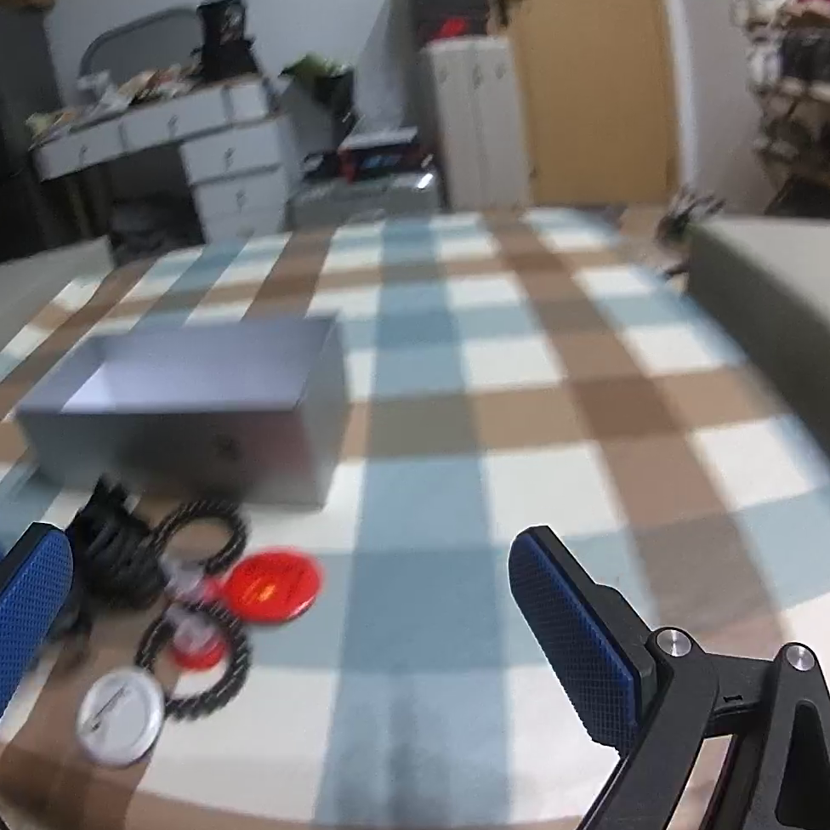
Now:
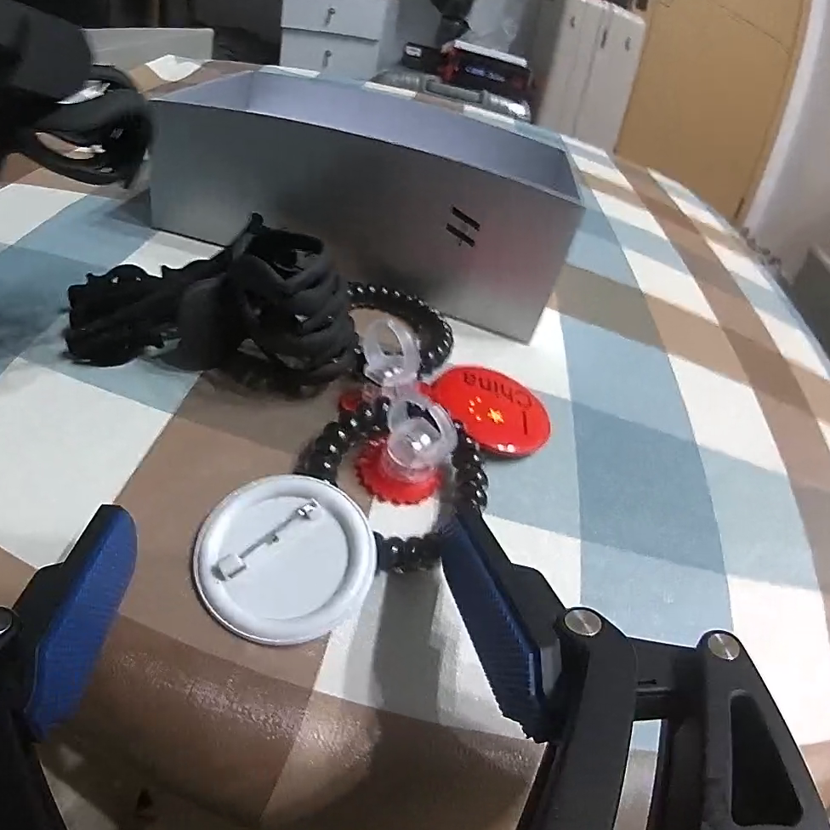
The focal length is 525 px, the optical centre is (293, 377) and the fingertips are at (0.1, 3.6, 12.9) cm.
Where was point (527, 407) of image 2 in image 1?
[300, 574]
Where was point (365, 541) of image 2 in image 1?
[156, 705]
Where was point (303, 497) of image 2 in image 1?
[124, 682]
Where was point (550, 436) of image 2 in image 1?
[320, 592]
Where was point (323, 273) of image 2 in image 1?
[112, 534]
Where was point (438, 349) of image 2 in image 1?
[233, 546]
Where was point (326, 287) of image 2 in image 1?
[117, 542]
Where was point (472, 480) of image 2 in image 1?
[239, 650]
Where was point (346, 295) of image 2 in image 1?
[151, 530]
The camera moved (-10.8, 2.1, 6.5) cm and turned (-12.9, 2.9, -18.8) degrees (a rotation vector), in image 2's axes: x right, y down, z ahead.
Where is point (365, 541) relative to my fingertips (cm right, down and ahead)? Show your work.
Match in image 1: (156, 705)
Lens distortion: too large to triangulate
Estimated depth ≈ 11.9 cm
Right of the camera ≈ 1.7 cm
Down from the camera ≈ 3.9 cm
Offset = (right, down, depth) − fingertips = (1.7, 3.9, 11.9) − (0.1, 3.6, 12.9) = (1.6, 0.3, -1.0) cm
Between the fingers? yes
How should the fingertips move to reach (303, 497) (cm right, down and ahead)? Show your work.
Match in image 1: (124, 682)
Lens distortion: too large to triangulate
Estimated depth ≈ 13.1 cm
Right of the camera = (x − centre x) × depth ÷ focal length = (303 − 293) × 13.1 ÷ 525 = 0.2 cm
Down from the camera = (y − centre y) × depth ÷ focal length = (497 − 377) × 13.1 ÷ 525 = 3.0 cm
Offset = (right, down, depth) − fingertips = (0.2, 3.0, 13.1) − (0.1, 3.6, 12.9) = (0.1, -0.6, 0.2) cm
Between the fingers? yes
